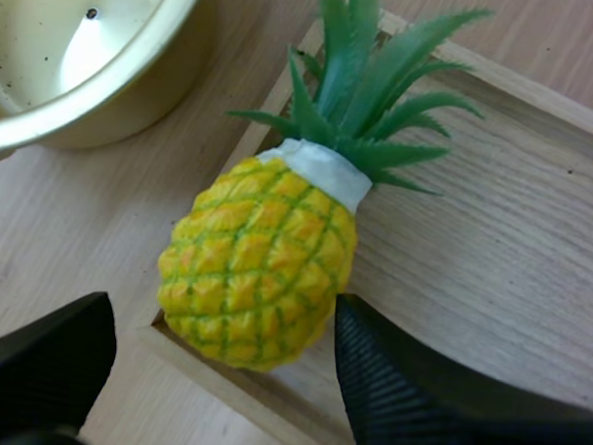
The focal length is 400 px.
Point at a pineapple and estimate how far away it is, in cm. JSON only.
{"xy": [256, 264], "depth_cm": 10.8}
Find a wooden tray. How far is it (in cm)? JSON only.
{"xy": [482, 269], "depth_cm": 15.4}
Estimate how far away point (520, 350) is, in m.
0.149
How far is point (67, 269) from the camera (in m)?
0.186
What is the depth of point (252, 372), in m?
0.159
